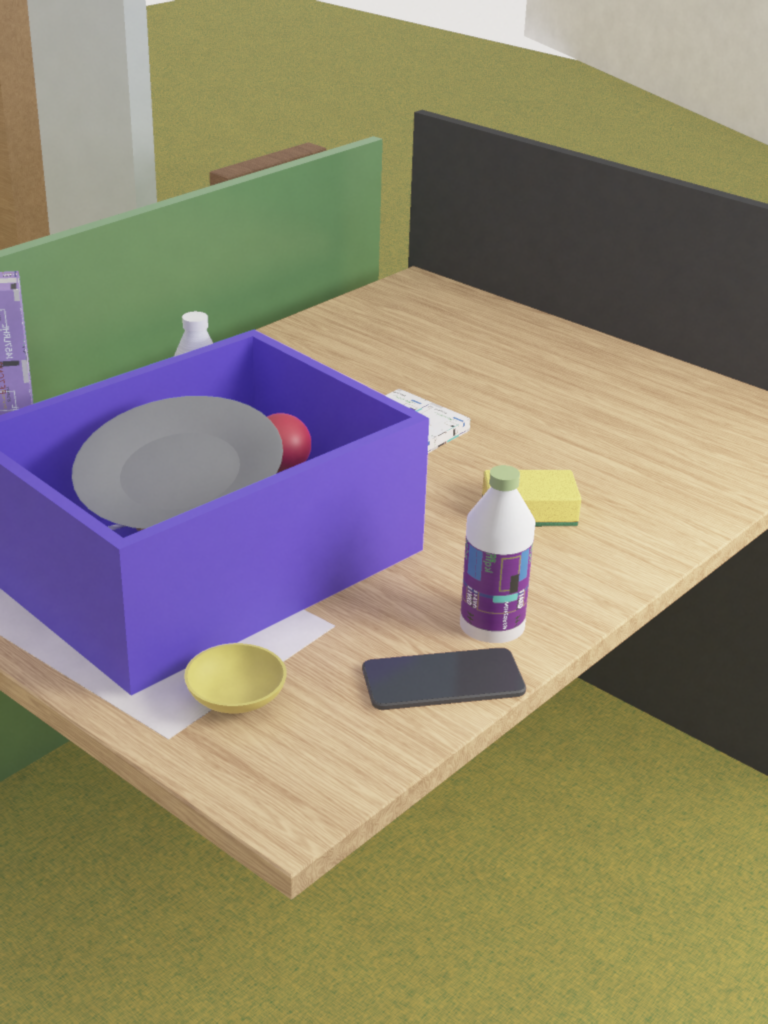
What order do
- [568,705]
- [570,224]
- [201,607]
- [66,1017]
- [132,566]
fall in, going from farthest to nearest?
[568,705]
[570,224]
[66,1017]
[201,607]
[132,566]

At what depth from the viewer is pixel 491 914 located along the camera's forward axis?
6.621 ft

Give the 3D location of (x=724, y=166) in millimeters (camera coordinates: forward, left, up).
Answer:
(4965, -1179, 1196)

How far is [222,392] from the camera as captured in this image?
5.634 feet

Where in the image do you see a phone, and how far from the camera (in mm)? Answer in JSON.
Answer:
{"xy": [442, 678], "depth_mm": 1424}

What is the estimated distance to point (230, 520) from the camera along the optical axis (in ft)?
4.580

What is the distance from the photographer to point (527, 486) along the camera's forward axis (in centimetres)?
169.2

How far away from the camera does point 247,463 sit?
1.524m

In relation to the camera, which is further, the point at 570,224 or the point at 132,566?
the point at 570,224

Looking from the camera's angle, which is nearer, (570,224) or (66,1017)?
(66,1017)

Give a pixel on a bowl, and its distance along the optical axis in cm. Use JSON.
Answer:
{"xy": [235, 677], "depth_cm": 142.1}

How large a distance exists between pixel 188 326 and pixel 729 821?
1.134 m

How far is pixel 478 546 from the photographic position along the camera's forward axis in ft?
4.721

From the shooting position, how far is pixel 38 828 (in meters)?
2.137

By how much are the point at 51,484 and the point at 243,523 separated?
0.297 meters

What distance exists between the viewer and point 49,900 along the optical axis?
6.616 ft

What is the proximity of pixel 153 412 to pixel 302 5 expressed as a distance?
19.133 feet

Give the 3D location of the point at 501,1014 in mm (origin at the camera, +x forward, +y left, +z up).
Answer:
(1872, -153, -656)

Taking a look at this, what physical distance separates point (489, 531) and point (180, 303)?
2.896 feet
